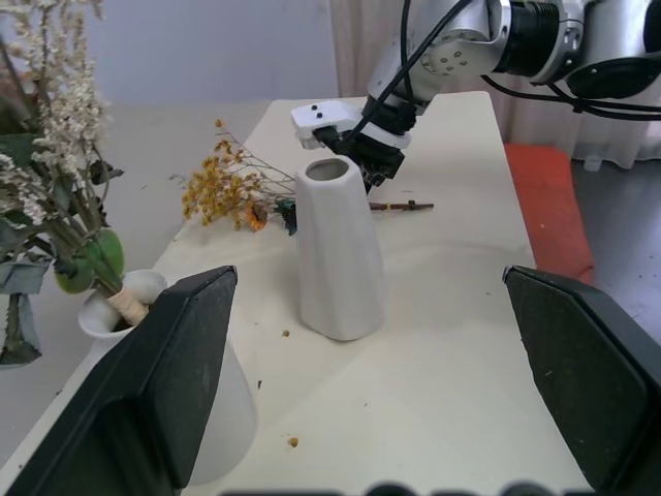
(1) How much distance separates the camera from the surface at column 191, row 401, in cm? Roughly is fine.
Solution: About 7 cm.
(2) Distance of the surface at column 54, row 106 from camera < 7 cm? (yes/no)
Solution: No.
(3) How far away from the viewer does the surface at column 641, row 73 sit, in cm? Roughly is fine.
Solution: Around 29 cm.
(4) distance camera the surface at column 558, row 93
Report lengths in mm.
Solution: It's roughly 351 mm from the lens.
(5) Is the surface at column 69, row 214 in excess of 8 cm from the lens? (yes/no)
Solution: Yes.
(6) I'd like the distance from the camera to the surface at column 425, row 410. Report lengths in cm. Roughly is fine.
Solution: Estimated at 28 cm.
